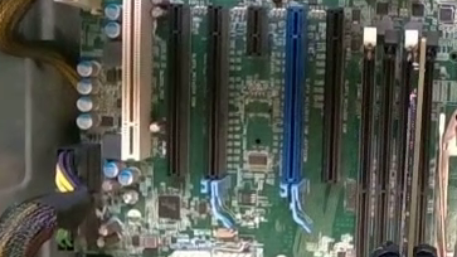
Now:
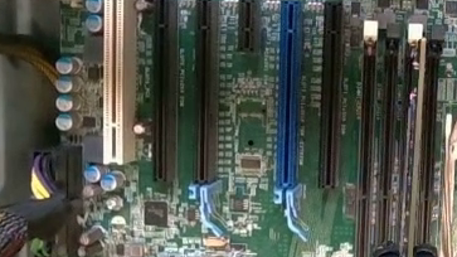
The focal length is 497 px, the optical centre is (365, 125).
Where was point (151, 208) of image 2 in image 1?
[165, 202]
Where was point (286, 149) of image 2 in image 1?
[291, 146]
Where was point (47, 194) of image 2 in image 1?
[70, 187]
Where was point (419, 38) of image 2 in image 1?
[416, 43]
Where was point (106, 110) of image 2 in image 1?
[124, 110]
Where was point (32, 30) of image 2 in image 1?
[55, 36]
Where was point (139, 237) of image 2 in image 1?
[153, 229]
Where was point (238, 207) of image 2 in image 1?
[246, 200]
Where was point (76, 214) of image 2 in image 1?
[95, 207]
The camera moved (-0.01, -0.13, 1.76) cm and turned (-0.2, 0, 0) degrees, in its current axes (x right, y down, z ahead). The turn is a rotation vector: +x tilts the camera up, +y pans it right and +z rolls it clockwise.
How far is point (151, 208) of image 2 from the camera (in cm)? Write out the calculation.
Same point in image 1: (165, 202)
Lens distortion: small
Corrected for the turn = (165, 202) rotated by (0.2, 0, 0) degrees = (165, 200)
Disparity in x = 165 - 151 = 14 px
Pixels from centre = 165 - 365 = -200 px
Depth = (focal length × move right - pixels from centre × move ahead) / disparity = (497 × (-0.01) - (-200) × 1.76) / 14 = (-4.97 - (-352)) / 14 = 347.03 / 14 = 24.8 cm
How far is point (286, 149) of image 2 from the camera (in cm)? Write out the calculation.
Same point in image 1: (291, 146)
Lens distortion: small
Corrected for the turn = (291, 146) rotated by (0.2, 0, 0) degrees = (291, 144)
Disparity in x = 291 - 286 = 5 px, too small to triangulate
Depth by eye ≈ 23.8 cm
